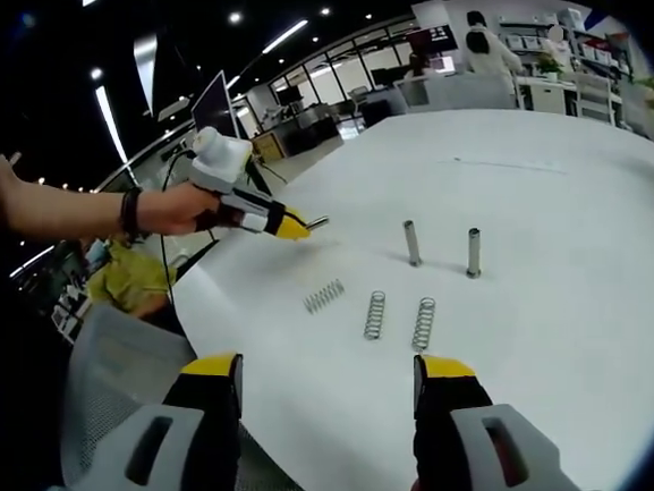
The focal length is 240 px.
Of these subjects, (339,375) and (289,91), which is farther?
(289,91)

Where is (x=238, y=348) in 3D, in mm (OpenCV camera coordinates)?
(-115, 134, 278)

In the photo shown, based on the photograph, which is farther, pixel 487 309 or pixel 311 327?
pixel 311 327

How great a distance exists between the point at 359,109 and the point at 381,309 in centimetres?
505.7

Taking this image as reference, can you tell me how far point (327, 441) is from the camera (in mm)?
153

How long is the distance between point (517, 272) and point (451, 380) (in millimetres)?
203

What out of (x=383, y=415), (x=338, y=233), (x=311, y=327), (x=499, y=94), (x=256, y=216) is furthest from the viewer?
(x=499, y=94)

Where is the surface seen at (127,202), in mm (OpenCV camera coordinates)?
(-256, -58, 227)

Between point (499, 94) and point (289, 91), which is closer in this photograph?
point (499, 94)

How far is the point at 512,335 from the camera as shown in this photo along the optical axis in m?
0.157

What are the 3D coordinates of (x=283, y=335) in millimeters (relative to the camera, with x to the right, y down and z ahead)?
(-51, 107, 270)

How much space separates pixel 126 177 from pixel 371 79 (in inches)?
247.85

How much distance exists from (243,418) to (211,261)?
41.1 centimetres

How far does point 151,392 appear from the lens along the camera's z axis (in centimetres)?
20.4

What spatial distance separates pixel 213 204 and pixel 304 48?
6.038 metres

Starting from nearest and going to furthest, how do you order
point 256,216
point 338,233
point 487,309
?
point 487,309 < point 256,216 < point 338,233

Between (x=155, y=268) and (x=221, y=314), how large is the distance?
0.954m

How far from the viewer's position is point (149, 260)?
998 millimetres

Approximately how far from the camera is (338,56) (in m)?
4.441

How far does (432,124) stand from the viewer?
2.412 ft

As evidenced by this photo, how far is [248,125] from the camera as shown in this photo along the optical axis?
501.8 cm

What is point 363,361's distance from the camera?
207 millimetres

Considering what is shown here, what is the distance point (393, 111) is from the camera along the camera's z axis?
12.961 feet
